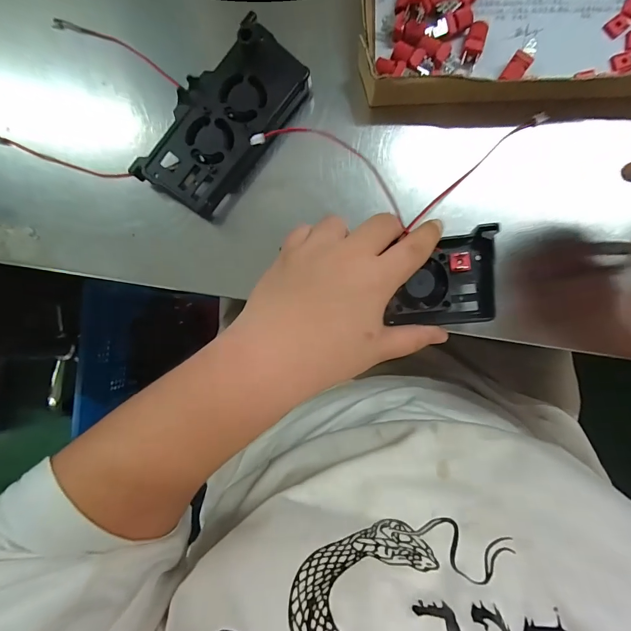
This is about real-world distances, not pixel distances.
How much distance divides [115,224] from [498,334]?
0.424 metres

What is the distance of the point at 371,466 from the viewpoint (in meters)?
0.282

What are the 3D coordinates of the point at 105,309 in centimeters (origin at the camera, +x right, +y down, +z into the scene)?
(-49.5, -1.4, 85.4)

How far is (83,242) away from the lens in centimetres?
30.3

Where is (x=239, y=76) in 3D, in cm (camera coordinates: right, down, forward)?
(-5.8, -18.1, 27.3)

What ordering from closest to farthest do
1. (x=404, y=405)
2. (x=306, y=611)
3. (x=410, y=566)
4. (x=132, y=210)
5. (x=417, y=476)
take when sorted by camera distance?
1. (x=306, y=611)
2. (x=410, y=566)
3. (x=417, y=476)
4. (x=132, y=210)
5. (x=404, y=405)

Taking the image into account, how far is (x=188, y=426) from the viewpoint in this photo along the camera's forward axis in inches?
8.88

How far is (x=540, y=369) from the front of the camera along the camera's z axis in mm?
428

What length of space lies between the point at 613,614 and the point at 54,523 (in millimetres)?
303

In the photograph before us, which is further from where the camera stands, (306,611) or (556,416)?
(556,416)

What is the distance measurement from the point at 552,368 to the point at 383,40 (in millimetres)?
393

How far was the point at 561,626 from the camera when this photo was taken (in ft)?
0.564

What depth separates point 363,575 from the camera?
0.188m

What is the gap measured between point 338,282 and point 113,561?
213 mm

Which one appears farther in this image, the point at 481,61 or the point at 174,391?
the point at 481,61

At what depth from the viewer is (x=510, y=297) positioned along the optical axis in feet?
1.404

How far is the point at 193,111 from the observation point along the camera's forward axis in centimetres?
27.7

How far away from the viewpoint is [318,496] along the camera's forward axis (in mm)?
258

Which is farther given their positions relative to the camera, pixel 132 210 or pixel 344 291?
pixel 132 210

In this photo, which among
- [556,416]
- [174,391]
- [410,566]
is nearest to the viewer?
[410,566]

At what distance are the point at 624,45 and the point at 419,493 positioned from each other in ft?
1.196

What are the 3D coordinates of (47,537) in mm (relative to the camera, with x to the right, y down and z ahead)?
(-159, 131, 215)

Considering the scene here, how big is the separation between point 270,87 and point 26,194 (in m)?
0.226
